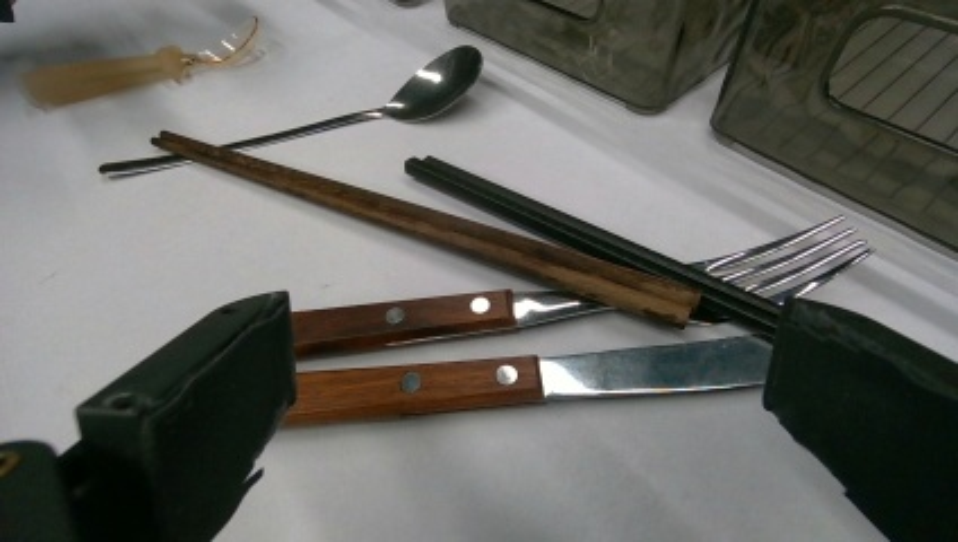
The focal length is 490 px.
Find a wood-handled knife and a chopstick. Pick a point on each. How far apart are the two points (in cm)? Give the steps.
Wood-handled knife: at (724, 364), depth ≈ 13.9 cm
Chopstick: at (629, 290), depth ≈ 15.0 cm
Gap in the image plane ≈ 3.2 cm
Depth gap = 15.0 − 13.9 = 1.1 cm
Total distance = √(gap in the image plane² + depth gap²) = √(3.2² + 1.1²) = 3.4 cm
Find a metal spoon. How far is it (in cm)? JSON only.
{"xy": [443, 80], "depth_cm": 22.4}
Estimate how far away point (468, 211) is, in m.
0.192
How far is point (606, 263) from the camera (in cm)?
15.8
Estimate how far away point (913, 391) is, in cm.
6.2
